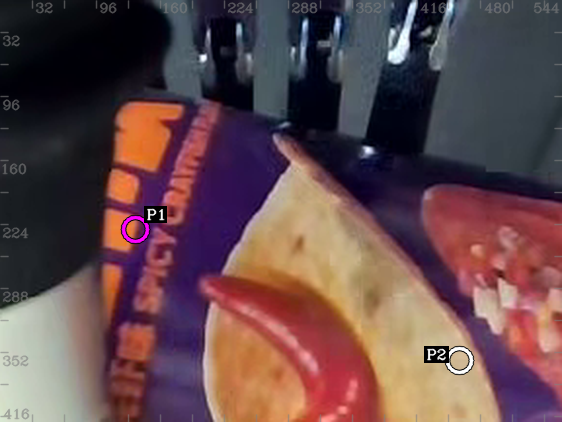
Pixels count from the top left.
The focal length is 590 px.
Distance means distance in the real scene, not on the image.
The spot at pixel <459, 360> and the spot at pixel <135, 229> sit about 5.4cm from each other.
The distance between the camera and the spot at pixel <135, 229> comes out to 9.2cm.
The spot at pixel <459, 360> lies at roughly 9.6cm from the camera.
